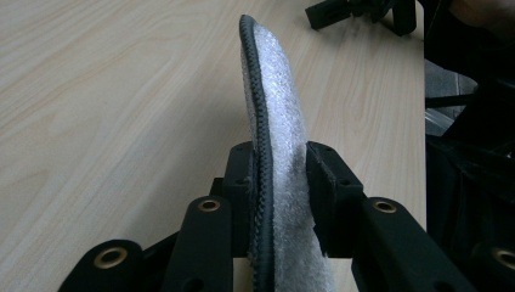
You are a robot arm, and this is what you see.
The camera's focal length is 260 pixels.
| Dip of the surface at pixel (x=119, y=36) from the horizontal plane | 0° |
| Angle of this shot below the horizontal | 56° |
